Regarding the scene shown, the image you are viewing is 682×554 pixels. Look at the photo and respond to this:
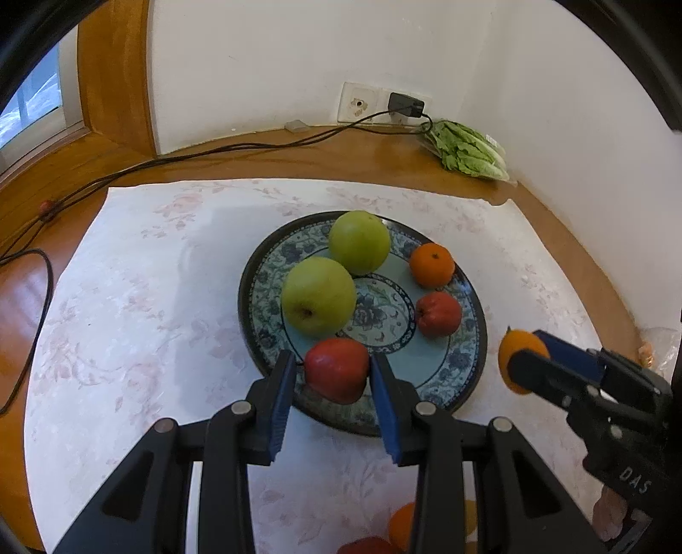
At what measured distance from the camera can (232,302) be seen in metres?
0.167

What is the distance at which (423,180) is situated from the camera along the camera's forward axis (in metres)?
0.350

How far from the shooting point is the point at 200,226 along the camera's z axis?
0.206 meters

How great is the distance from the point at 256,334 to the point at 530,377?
0.484ft

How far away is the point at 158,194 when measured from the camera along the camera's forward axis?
0.227 m

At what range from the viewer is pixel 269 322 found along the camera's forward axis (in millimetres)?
155

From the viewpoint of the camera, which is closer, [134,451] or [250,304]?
[134,451]

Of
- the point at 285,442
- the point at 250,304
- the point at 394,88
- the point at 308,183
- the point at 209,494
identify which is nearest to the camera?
the point at 209,494

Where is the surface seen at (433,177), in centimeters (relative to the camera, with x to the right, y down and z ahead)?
(16.4, -18.3, 36.6)

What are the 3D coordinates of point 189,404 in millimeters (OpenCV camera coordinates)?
(-80, 64, 122)

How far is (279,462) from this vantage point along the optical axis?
0.115m

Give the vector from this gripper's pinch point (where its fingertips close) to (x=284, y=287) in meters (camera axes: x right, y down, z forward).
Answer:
(-0.024, -0.037, 0.009)

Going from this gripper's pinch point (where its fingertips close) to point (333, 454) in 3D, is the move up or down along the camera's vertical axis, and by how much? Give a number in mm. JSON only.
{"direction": "down", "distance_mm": 54}

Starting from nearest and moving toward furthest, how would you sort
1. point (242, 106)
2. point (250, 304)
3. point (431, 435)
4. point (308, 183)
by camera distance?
point (431, 435)
point (250, 304)
point (308, 183)
point (242, 106)

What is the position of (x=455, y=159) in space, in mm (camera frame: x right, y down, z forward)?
(232, -246, 402)

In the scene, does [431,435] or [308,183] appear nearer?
[431,435]

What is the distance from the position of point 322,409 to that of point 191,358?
0.084m

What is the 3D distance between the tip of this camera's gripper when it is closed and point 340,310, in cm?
2.6

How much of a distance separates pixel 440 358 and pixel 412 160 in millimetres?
358

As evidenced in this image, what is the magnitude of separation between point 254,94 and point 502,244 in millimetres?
423

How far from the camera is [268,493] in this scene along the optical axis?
10.3 cm

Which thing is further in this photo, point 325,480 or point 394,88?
point 394,88

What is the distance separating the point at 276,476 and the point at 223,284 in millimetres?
130

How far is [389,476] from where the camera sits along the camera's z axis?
0.386ft

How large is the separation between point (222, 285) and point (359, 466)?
5.79 inches

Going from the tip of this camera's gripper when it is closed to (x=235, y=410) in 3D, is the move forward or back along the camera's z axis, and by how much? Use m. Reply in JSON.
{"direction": "back", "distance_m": 0.056}

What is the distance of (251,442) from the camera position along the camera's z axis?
0.066 meters
